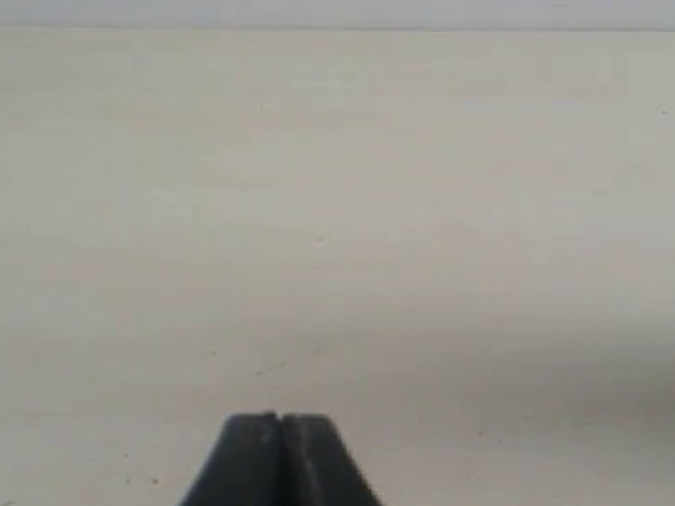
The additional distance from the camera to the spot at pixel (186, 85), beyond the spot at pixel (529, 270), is 5.7 in.
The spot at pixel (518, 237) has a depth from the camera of 18.2 in.
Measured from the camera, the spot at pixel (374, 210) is 18.8 in away.
